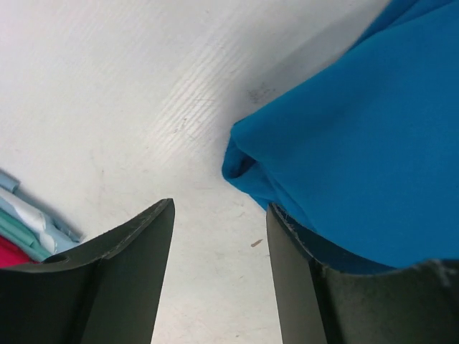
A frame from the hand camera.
(1) Does the blue cloth @ (354, 150) lie left or right of the jaws?
Solution: right
(2) Measured only along the gripper's pointing direction, how far away from the fingertips is the blue cloth @ (354, 150)? Give it in cm. Round it.
Solution: around 6 centimeters
